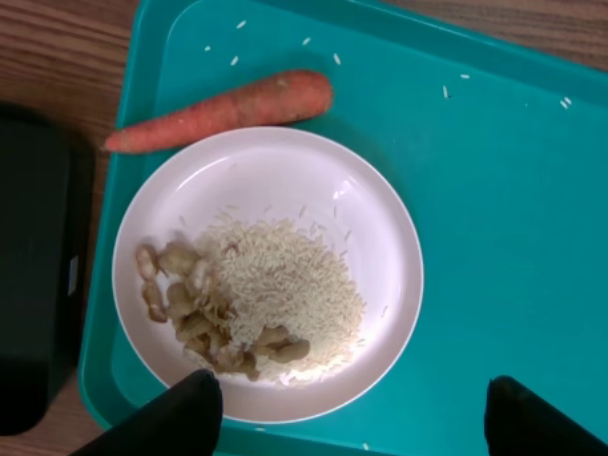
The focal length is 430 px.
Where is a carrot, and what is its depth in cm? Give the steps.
Position in the image: (290, 97)
Edges: (105, 142), (330, 86)
Size in the image = sqrt((330 - 105)**2 + (142 - 86)**2) = 232 px
True size ~ 12.5 cm
Distance from the camera = focal length * true size / size in the image = 430 * 12.5 / 232 = 23.2 cm
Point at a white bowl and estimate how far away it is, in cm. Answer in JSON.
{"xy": [254, 168], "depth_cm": 25.9}
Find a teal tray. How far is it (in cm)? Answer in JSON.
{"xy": [556, 193], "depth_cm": 28.9}
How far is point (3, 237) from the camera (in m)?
0.259
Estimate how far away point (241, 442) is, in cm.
29.4
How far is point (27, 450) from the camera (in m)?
0.290
